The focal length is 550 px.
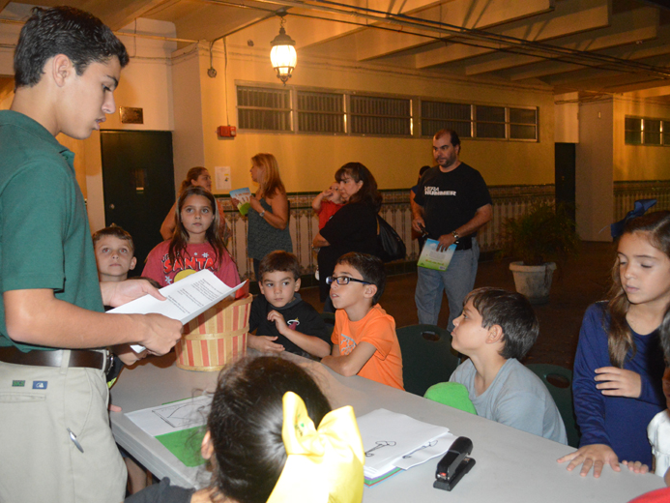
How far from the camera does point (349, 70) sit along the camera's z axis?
317 inches

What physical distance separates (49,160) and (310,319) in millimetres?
1651

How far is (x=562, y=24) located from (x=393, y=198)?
328 centimetres

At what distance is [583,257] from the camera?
1040 cm

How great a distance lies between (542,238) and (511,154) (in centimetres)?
427

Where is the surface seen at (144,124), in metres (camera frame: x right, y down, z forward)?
(-2.38, -1.59, 6.83)

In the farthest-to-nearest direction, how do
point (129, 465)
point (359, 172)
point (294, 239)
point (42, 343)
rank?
point (294, 239) > point (359, 172) > point (129, 465) > point (42, 343)

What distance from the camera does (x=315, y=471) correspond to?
0.79m

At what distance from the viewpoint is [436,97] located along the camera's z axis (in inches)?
361

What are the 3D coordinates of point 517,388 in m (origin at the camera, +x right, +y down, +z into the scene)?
(0.58, 0.44, 1.77)

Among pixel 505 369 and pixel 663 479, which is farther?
pixel 505 369

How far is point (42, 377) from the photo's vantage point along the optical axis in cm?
117

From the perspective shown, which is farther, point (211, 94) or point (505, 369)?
point (211, 94)

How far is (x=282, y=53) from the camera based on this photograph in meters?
5.94

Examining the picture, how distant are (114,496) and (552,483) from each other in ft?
3.22

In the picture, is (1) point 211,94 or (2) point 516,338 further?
(1) point 211,94

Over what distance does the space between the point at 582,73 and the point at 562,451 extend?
10.3 metres

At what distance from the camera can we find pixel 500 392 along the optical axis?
1833mm

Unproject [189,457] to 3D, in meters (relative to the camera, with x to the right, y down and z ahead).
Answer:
(-0.35, 0.50, 1.32)

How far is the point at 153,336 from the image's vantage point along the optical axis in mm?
1237

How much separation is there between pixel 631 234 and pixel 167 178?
624 centimetres

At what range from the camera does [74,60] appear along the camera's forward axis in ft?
3.95

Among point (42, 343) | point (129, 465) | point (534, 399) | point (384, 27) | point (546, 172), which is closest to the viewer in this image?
point (42, 343)
